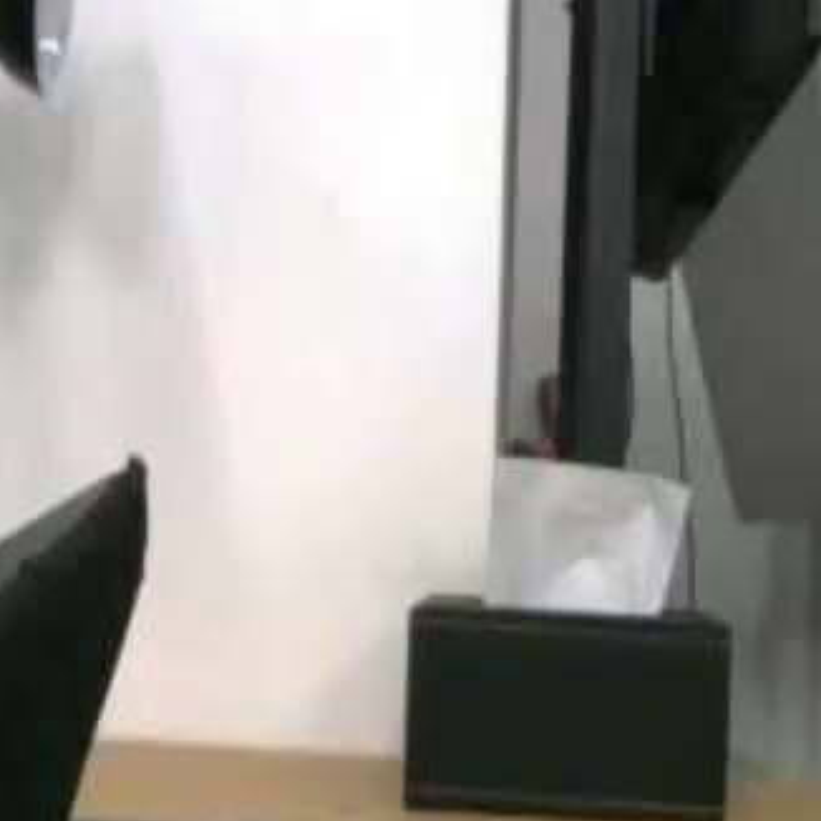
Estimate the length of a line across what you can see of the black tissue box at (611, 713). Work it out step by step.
True span ≈ 19.6 cm
Edge pixels: (410, 701), (729, 721)
Apparent span = √((729 − 410)² + (721 − 701)²) = 320 px
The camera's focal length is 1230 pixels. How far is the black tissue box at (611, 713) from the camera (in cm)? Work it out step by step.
Distance = focal length × true span / apparent span = 1230 × 19.6 / 320 = 75.3 cm
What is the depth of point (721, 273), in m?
2.169
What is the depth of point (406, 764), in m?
0.756
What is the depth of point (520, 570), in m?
0.805
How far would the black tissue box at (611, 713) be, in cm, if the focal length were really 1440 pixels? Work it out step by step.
Distance = focal length × true span / apparent span = 1440 × 19.6 / 320 = 88.2 cm
